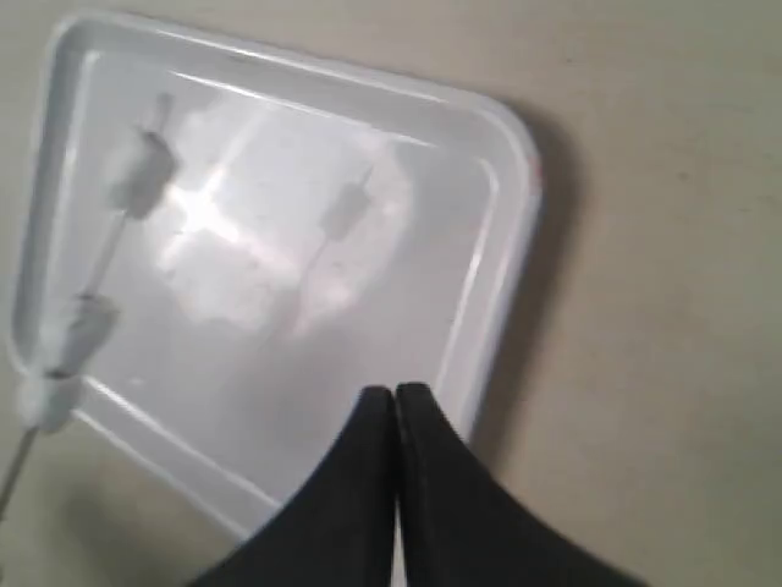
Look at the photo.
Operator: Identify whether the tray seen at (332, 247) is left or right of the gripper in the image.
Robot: left
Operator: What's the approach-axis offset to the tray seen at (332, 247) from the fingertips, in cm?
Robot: 12.1
